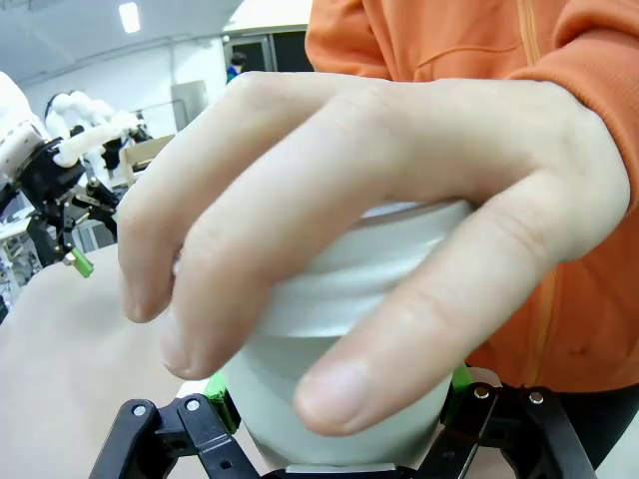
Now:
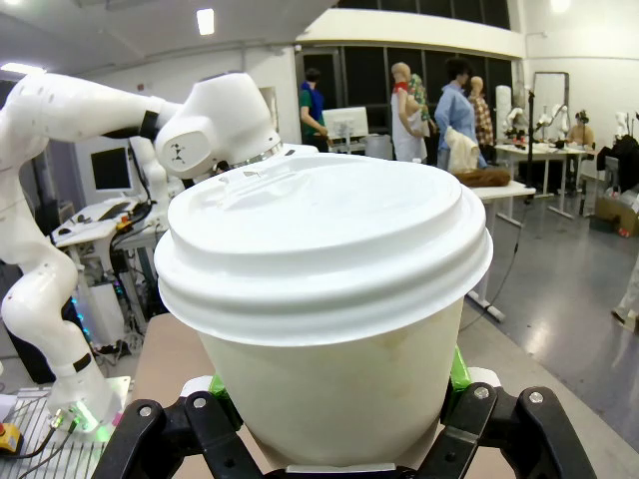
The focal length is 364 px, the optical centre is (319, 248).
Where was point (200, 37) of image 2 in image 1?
[126, 35]
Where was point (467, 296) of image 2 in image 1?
hidden
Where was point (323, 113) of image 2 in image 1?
hidden
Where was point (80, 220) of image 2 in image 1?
[9, 220]
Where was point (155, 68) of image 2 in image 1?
[85, 72]
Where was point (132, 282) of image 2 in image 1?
hidden
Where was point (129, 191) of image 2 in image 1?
hidden
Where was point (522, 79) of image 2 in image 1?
hidden
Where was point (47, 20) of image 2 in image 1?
out of view
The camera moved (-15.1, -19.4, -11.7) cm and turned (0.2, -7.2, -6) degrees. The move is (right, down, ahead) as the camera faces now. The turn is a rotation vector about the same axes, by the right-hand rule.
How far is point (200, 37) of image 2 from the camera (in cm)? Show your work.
Match in image 1: (126, 35)
Lens distortion: too large to triangulate
Depth ≈ 417.1 cm
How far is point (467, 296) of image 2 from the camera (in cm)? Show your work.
Match in image 1: hidden, so can't triangulate
Depth ≈ 240.6 cm
